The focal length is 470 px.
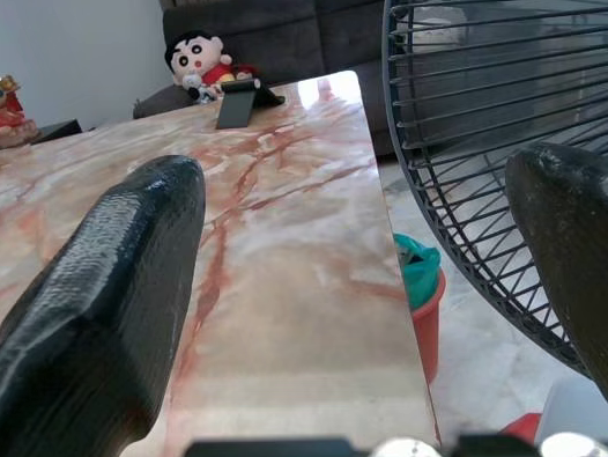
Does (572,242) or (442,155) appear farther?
(442,155)

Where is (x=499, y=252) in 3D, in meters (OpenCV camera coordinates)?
(0.094, 0.012, 0.225)

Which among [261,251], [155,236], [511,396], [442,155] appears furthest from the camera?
[511,396]

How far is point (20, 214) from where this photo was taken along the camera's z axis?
609mm

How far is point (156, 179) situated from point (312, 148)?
19.39 inches

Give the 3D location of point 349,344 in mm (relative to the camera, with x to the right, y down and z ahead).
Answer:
(26, 66, 270)

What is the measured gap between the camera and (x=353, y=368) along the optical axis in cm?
25.5

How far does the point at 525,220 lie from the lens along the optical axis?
9.5 centimetres

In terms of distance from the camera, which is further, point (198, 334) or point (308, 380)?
point (198, 334)

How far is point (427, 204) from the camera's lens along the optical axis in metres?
0.236

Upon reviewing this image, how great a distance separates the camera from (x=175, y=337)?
79mm

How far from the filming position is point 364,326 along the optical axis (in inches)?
10.98

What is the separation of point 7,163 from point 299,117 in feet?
2.009

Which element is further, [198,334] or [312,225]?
[312,225]

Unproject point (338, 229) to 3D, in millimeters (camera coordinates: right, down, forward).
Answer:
(28, 1, 382)

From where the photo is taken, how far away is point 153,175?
0.267ft

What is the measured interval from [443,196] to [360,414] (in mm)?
113

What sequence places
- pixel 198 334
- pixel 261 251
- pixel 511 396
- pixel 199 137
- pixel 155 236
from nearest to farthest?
pixel 155 236 < pixel 198 334 < pixel 261 251 < pixel 199 137 < pixel 511 396

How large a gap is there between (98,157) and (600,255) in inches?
32.06

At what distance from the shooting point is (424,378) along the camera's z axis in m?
0.240

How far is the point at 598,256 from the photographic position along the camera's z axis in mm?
70

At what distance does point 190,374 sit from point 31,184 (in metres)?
0.592

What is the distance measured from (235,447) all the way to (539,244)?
0.221 feet
